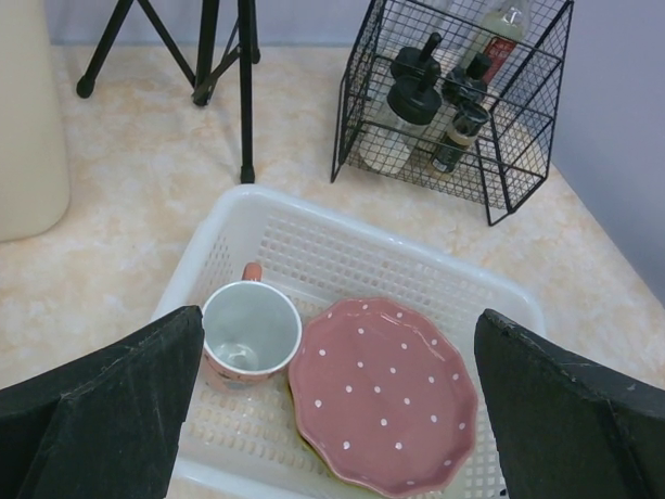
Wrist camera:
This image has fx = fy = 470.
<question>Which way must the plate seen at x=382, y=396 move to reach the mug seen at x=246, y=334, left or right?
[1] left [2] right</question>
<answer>[1]</answer>
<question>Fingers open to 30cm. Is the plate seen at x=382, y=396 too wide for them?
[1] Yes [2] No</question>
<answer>[2]</answer>
